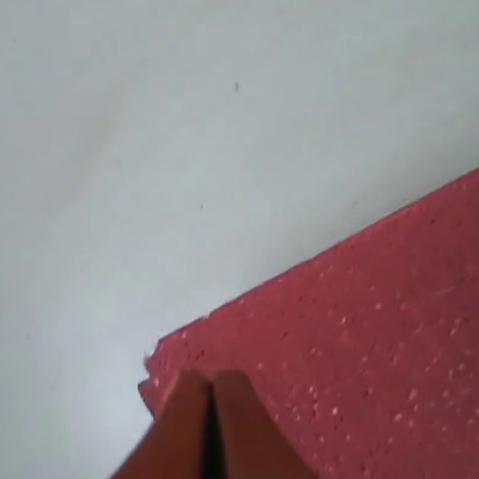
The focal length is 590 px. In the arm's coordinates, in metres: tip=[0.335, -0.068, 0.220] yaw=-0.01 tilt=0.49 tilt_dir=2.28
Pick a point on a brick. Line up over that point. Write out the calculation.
Brick: at (398, 396)
Going straight down, the gripper lands at: (312, 338)
Error right in the picture ≈ 0.034 m
Error up in the picture ≈ -0.022 m
Picture right, in the arm's axes = (cos(yaw), sin(yaw)) = (cos(-0.01), sin(-0.01)) = (1.000, -0.010)
Picture up, in the arm's axes = (-sin(yaw), cos(yaw)) = (0.010, 1.000)
Move = error right × picture right + error up × picture up = 0.034 × (1.000, -0.010) + (-0.022) × (0.010, 1.000) = (0.034, -0.022) m
Target = tip + move = (0.335, -0.068) + (0.034, -0.022) = (0.369, -0.090) m
Distance to move = √(0.034² + (-0.022)²) = 0.040 m
Already lined up (within 0.02 m)? 0.040 ≥ 0.02, so no
